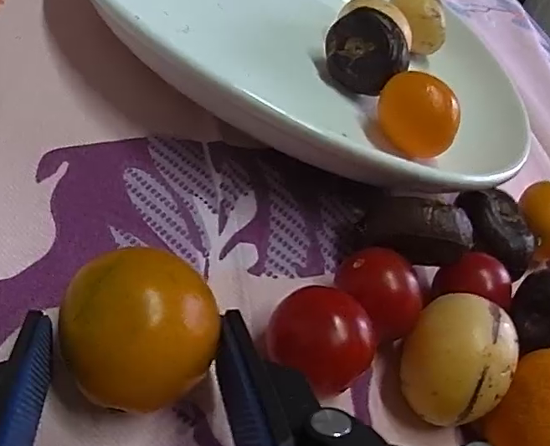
The spot at pixel (445, 148) appears at a camera distance of 22 cm.
In this image, the depth of the spot at pixel (416, 23) is roughly 28 cm.
The depth of the spot at pixel (225, 114) is 17 cm.
The depth of the spot at pixel (49, 197) is 15 cm.
The direct distance between the spot at pixel (225, 114) and the spot at pixel (118, 417) works out to 10 cm.
The estimated depth of the spot at pixel (118, 417) from the camera is 12 cm.
The distance between the lens and the spot at pixel (2, 34) is 18 cm.
